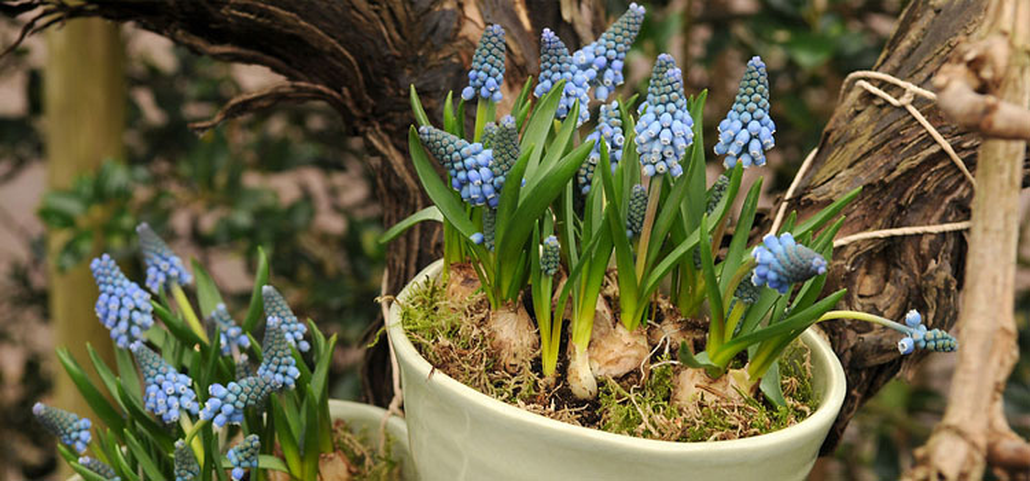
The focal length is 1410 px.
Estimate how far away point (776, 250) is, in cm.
51.5
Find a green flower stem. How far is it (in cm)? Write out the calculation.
Position in the image: (648, 224)
Edge pixels: (637, 282), (657, 176)
Apparent span = √((657 - 637)² + (282 - 176)²) = 108 px
Real span ≈ 4.4 cm
Depth = focal length × real span / apparent span = 1410 × 4.4 / 108 = 57.4 cm
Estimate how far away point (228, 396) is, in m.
0.61
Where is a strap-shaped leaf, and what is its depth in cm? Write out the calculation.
Position in the image: (411, 223)
Edge pixels: (379, 238), (438, 209)
Apparent span = √((438 - 379)² + (238 - 209)²) = 66 px
Real span ≈ 2.9 cm
Depth = focal length × real span / apparent span = 1410 × 2.9 / 66 = 62.0 cm
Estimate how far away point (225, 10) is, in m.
0.73
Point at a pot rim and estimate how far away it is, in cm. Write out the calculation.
Position in the image: (606, 437)
Edge pixels: (396, 351), (832, 421)
Apparent span = √((832 - 396)² + (421 - 351)²) = 442 px
Real span ≈ 18.2 cm
Depth = focal length × real span / apparent span = 1410 × 18.2 / 442 = 58.1 cm
